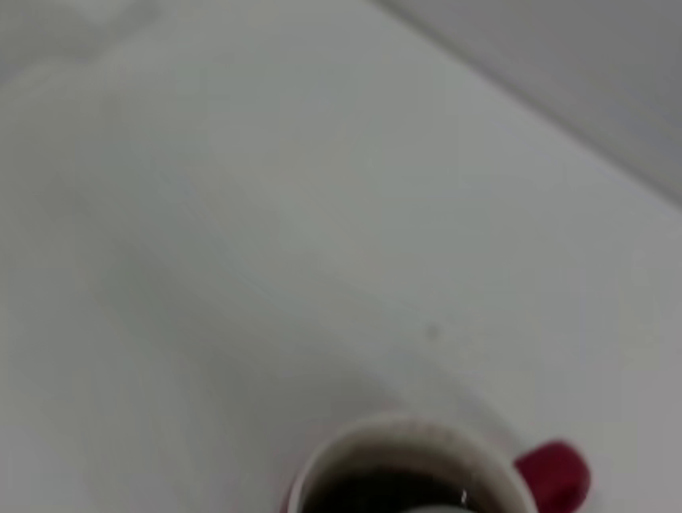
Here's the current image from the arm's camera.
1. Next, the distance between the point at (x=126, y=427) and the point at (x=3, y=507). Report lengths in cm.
5.7 cm
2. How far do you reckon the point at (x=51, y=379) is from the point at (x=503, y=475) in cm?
20.6 cm
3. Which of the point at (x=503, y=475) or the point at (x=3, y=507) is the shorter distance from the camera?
the point at (x=503, y=475)
